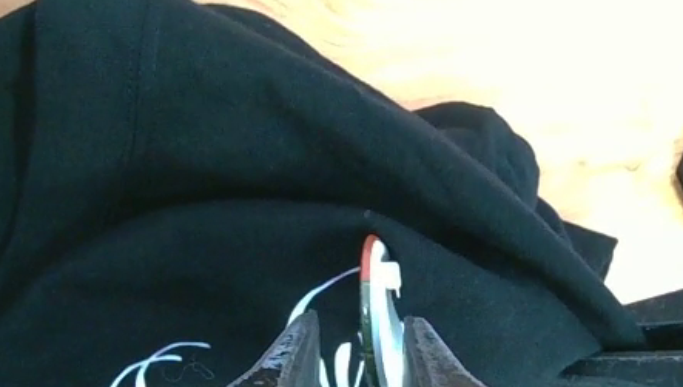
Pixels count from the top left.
**Not the pixel distance, the real one: how far is pixel 609,282 from pixel 326,124 (cm)? No need to be exact.**
31

**What's the range from the camera to pixel 609,282 (cm)? No need to be exact.**
42

**the depth at pixel 116,222 (cm)? No need to be exact.**
17

**Quick one: depth of pixel 326,124 (cm)? No need to be exact.**
17

**Need depth of pixel 515,91 from the camera. (in cm) No need to be exact.**
34

**Would you say pixel 561,313 sits under 40 centimetres away from the camera?**
yep

**Could you work out the distance between pixel 387,168 and pixel 94,151 (cm)? No need to be exact.**
7

